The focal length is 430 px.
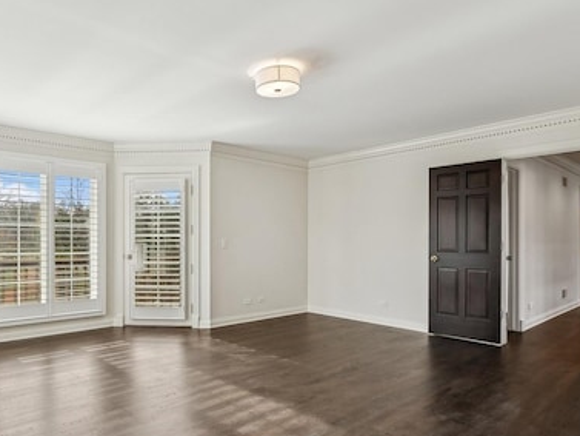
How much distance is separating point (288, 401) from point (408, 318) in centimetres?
325

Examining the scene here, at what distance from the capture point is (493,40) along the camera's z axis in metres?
3.14

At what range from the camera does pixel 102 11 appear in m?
2.41

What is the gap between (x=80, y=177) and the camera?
5.23m

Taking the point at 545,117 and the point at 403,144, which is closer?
the point at 545,117

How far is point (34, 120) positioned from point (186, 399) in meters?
3.45

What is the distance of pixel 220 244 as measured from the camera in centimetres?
592

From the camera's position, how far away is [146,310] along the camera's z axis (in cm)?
556

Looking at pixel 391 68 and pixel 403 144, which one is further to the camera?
pixel 403 144

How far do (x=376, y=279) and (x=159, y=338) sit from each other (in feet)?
10.5

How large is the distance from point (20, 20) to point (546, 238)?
725cm

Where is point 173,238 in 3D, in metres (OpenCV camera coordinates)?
(-1.61, 0.28, 5.64)

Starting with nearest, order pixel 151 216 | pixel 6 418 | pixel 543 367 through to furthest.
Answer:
pixel 6 418 → pixel 543 367 → pixel 151 216

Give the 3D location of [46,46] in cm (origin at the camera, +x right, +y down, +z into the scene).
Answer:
(-166, -116, 277)

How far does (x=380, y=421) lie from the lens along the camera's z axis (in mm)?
2951

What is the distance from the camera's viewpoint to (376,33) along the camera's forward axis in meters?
2.91

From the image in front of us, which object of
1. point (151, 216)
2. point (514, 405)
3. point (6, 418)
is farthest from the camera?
point (151, 216)

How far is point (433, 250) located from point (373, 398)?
2.85 metres

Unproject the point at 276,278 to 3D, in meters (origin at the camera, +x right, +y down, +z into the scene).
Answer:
(-0.25, 0.95, 6.69)

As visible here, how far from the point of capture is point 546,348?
515 cm

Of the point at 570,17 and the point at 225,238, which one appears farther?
the point at 225,238

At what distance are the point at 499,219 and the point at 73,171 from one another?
512cm

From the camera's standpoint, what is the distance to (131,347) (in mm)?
4519
